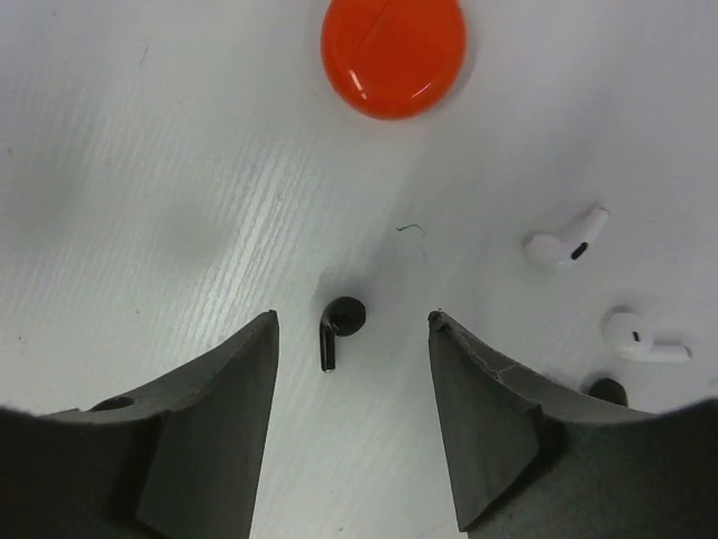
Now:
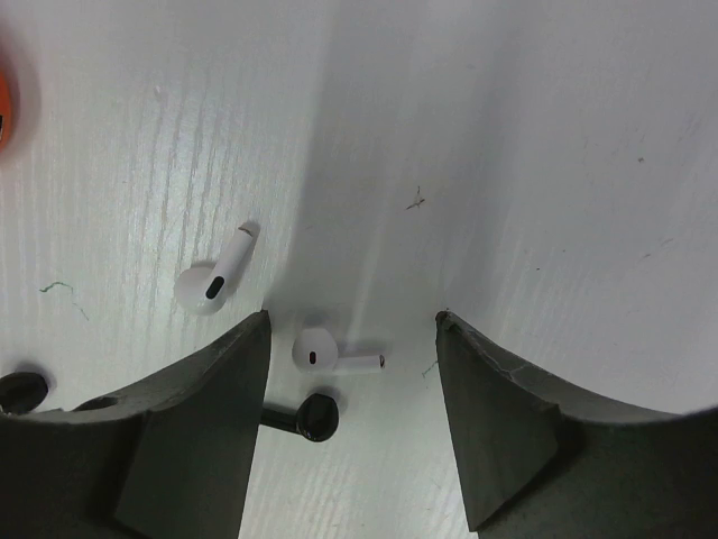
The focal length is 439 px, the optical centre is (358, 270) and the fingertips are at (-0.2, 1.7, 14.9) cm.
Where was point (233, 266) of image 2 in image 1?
[594, 237]
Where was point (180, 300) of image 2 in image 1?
[534, 257]
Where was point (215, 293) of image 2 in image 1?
[577, 256]
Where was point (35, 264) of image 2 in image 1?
[406, 203]
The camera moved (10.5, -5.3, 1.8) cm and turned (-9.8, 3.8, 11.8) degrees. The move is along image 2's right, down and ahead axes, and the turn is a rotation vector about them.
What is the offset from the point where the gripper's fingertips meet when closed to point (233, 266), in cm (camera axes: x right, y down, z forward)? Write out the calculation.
Same point in image 1: (594, 237)
Lens distortion: small
Without the rotation = (594, 237) rotated by (9.8, -3.8, -11.8) degrees = (546, 117)
Disparity in x = 546 - 233 = 313 px
Pixels from centre = 546 - 358 = 188 px
Depth = (focal length × move right - pixels from centre × move ahead) / disparity = (439 × 10.5 - 188 × 1.8) / 313 = (4609.5 - 338.4) / 313 = 4271.1 / 313 = 13.6 cm
Right of the camera = (x - centre x) × depth / focal length = (233 - 358) × 13.6 / 439 = -3.9 cm
Down from the camera = (y - centre y) × depth / focal length = (266 - 270) × 13.6 / 439 = -0.1 cm
Offset = (right, down, depth) - fingertips = (-3.9, -0.1, 13.6) - (-0.2, 1.7, 14.9) = (-3.7, -1.8, -1.3) cm
If I closed now, would that point be between the fingertips? no
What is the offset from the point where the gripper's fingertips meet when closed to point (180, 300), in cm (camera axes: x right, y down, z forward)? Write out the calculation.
Same point in image 1: (534, 257)
Lens distortion: small
Without the rotation = (534, 257) rotated by (9.8, -3.8, -11.8) degrees = (491, 149)
Disparity in x = 491 - 180 = 311 px
Pixels from centre = 491 - 358 = 133 px
Depth = (focal length × move right - pixels from centre × move ahead) / disparity = (439 × 10.5 - 133 × 1.8) / 311 = (4609.5 - 239.4) / 311 = 4370.1 / 311 = 14.1 cm
Right of the camera = (x - centre x) × depth / focal length = (180 - 358) × 14.1 / 439 = -5.7 cm
Down from the camera = (y - centre y) × depth / focal length = (300 - 270) × 14.1 / 439 = 1.0 cm
Offset = (right, down, depth) - fingertips = (-5.7, 1.0, 14.1) - (-0.2, 1.7, 14.9) = (-5.5, -0.7, -0.8) cm
If I closed now, would that point be between the fingertips? no
